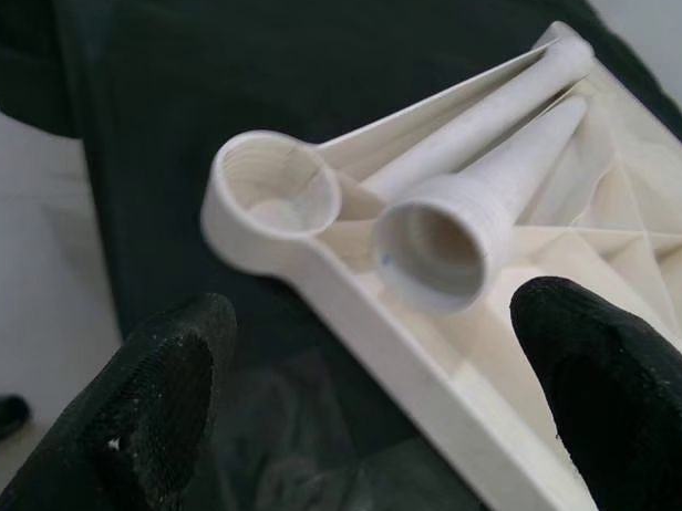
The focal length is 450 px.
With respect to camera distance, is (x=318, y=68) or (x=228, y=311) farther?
(x=318, y=68)

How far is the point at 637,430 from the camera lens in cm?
6.4

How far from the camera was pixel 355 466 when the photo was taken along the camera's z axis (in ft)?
0.488

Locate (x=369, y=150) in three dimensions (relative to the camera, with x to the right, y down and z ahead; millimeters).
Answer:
(14, -51, 216)

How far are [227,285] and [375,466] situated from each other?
0.081 metres

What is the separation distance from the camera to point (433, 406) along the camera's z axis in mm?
158

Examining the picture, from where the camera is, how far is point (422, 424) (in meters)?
0.162

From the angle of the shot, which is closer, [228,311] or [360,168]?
[228,311]

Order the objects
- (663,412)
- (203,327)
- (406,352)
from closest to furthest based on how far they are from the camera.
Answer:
(663,412)
(203,327)
(406,352)

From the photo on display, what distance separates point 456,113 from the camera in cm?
27.2

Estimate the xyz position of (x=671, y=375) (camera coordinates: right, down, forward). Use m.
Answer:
(0.046, 0.017, 0.062)

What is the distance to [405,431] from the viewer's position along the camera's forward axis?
0.529 feet

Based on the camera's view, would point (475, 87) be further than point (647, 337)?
Yes

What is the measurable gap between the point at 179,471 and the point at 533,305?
0.244 feet

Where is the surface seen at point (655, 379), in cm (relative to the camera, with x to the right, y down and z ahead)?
(4.3, 1.7, 6.1)

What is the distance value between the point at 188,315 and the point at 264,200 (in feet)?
0.357

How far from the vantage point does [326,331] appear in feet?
0.554

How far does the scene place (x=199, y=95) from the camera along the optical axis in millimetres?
210

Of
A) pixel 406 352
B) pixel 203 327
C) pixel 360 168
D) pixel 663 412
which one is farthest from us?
pixel 360 168

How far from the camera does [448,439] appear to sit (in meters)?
0.159

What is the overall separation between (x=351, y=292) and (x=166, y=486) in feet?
0.322

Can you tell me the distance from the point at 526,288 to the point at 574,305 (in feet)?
0.059

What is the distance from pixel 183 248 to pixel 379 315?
2.97 inches
